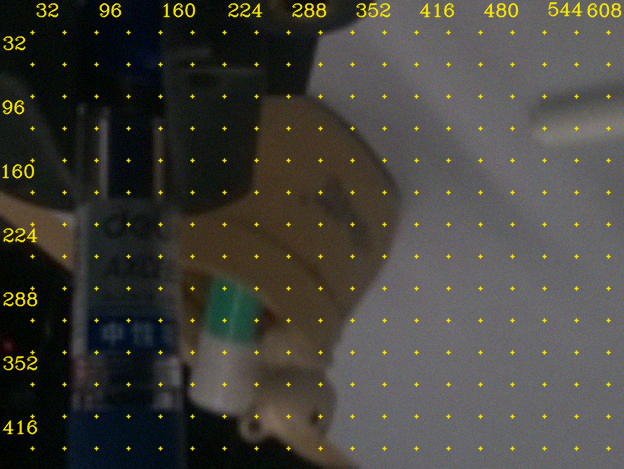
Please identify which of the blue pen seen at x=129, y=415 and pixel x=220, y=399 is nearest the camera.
The blue pen seen at x=129, y=415 is closest.
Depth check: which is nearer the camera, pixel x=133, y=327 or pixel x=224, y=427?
That's pixel x=133, y=327.
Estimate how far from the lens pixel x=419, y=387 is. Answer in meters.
About 0.474 m from the camera.
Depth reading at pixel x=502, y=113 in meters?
Estimated at 0.277 m.
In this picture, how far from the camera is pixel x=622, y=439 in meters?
0.435 m or so.
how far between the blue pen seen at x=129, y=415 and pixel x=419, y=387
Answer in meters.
Approximately 0.401 m.
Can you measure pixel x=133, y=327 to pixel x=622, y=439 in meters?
Looks like 0.394 m.
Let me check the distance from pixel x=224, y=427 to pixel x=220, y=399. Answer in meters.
About 1.356 m.
